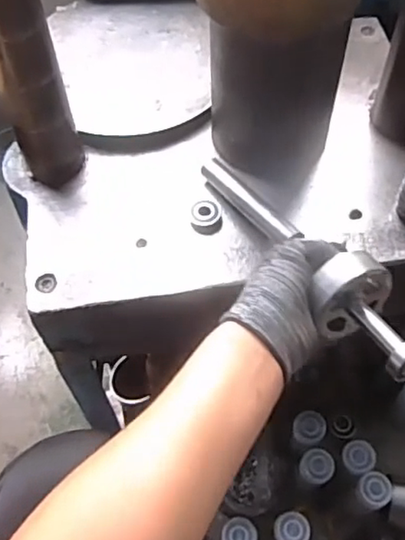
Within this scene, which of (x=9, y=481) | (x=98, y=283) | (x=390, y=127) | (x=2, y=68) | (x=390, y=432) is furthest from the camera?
(x=390, y=432)

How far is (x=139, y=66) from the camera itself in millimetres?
714

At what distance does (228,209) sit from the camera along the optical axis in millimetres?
616

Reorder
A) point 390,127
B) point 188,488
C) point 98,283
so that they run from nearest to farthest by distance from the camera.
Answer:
1. point 188,488
2. point 98,283
3. point 390,127

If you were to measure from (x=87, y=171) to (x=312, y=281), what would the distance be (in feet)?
1.018

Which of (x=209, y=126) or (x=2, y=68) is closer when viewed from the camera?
(x=2, y=68)

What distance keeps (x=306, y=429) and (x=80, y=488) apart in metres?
0.500

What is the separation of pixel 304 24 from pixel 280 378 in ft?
0.930

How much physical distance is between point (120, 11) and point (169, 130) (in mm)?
216

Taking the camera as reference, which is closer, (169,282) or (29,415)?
(169,282)

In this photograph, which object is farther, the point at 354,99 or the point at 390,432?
the point at 390,432

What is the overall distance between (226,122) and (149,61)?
162mm

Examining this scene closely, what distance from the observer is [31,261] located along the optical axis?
0.602 m

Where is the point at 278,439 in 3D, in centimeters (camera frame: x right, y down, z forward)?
(11.2, 24.8, 88.4)

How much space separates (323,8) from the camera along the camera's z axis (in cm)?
47.0

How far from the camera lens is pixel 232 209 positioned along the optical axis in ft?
2.015

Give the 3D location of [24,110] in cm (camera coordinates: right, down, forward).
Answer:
(-17.2, -15.5, 57.5)

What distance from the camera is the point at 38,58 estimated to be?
0.538 m

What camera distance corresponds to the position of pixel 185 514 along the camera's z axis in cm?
39.5

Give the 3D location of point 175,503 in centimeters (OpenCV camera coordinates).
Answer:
(-1.7, 15.0, 38.9)

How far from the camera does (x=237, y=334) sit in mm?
446

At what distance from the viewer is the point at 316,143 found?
0.639 m

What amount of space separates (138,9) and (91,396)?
501 mm
